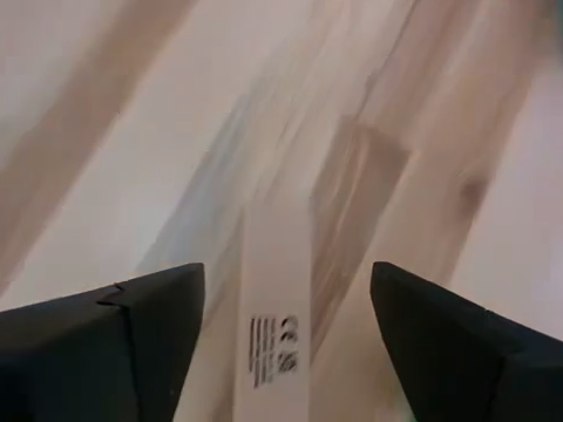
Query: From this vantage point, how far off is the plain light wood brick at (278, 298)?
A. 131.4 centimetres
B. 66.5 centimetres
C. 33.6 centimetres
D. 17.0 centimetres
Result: D
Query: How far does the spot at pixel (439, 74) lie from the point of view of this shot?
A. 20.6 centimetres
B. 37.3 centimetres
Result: A
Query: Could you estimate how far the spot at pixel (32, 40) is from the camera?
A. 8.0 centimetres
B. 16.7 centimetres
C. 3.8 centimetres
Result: B
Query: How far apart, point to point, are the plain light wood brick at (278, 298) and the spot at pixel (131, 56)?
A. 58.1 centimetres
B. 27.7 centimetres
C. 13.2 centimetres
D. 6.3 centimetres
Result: C
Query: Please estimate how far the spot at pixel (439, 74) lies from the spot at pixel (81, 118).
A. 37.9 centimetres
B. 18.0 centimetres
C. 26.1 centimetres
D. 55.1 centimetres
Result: B
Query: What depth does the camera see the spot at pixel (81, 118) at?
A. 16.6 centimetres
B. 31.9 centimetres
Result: A
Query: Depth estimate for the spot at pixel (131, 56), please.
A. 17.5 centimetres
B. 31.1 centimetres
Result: A
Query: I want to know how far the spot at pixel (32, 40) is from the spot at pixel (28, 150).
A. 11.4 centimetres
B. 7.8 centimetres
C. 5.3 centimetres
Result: C
